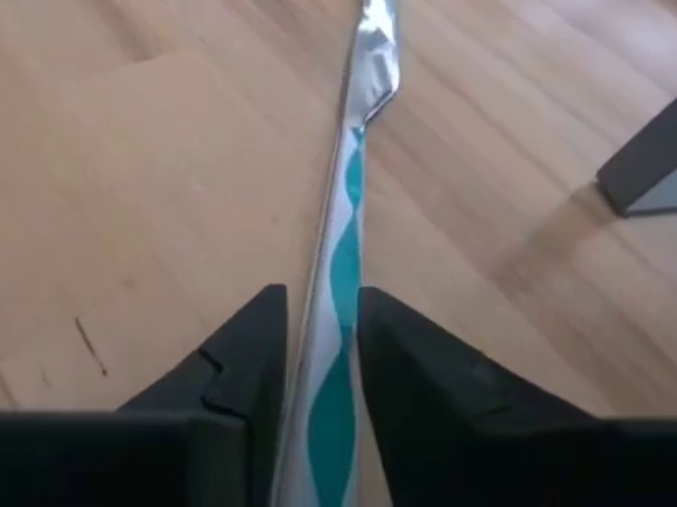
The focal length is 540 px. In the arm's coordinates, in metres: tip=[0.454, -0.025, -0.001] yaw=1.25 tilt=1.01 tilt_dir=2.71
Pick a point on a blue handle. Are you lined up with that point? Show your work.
Blue handle: at (338, 236)
Where the gripper would land if lowered vertically: (327, 315)
Error right in the picture ≈ 0.004 m
Error up in the picture ≈ 0.022 m
Picture right, in the arm's axes = (cos(yaw), sin(yaw)) = (cos(1.25), sin(1.25)) = (0.315, 0.949)
Picture up, in the arm's axes = (-sin(yaw), cos(yaw)) = (-0.949, 0.315)
Move = error right · picture right + error up · picture up = 0.004 · (0.315, 0.949) + 0.022 · (-0.949, 0.315) = (-0.020, 0.011) m
Target = tip + move = (0.454, -0.025) + (-0.020, 0.011) = (0.434, -0.014) m
Distance to move = √((-0.020)² + 0.011²) = 0.023 m
Lined up (within 0.02 m)? 0.023 ≥ 0.02, so no
